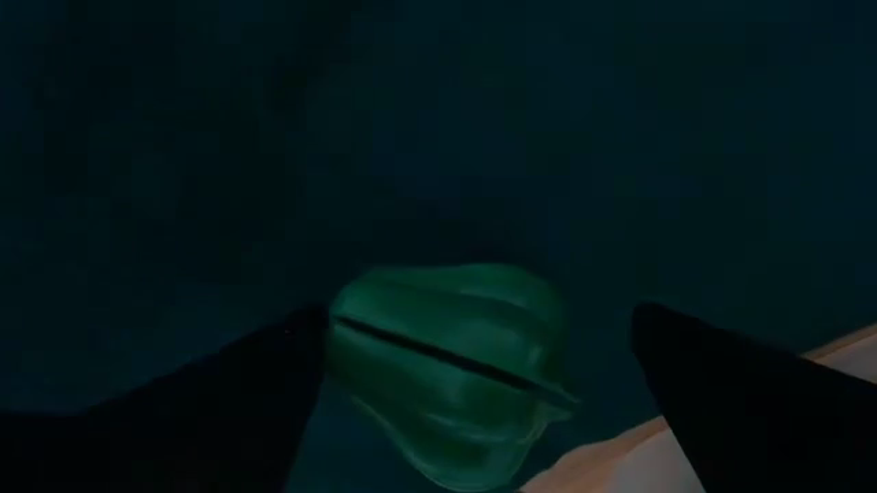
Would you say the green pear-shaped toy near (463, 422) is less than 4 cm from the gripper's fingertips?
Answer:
yes
